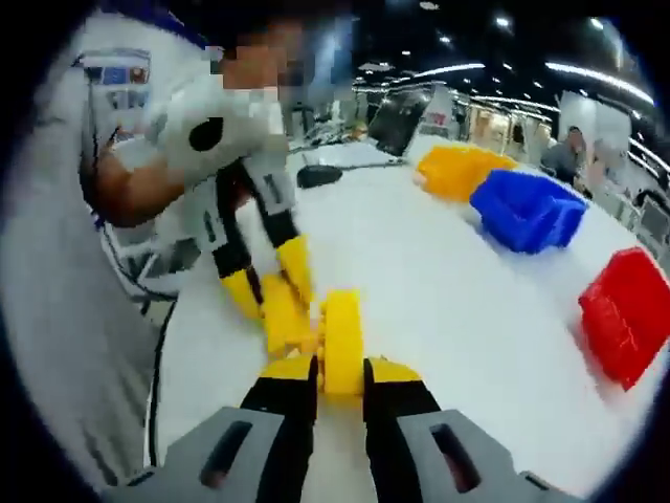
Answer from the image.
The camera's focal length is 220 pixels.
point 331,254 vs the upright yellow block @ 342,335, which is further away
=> Looks like point 331,254.
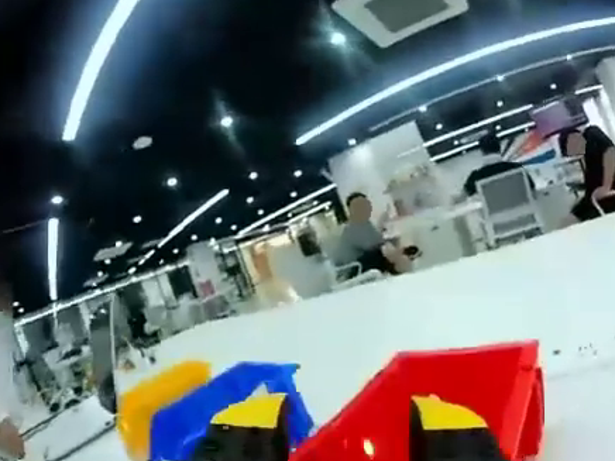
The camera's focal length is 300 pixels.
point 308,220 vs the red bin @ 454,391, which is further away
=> Looks like point 308,220.
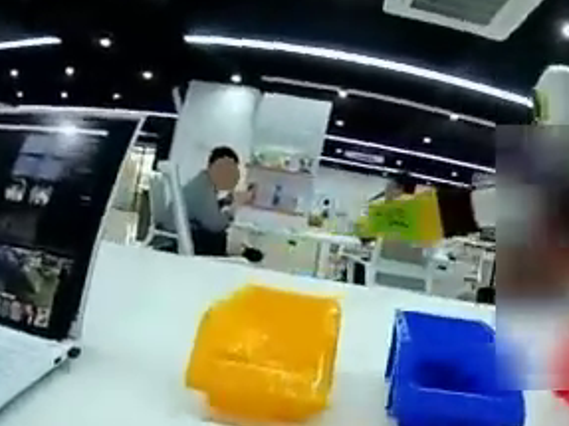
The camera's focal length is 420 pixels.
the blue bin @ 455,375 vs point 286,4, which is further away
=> Looks like point 286,4.
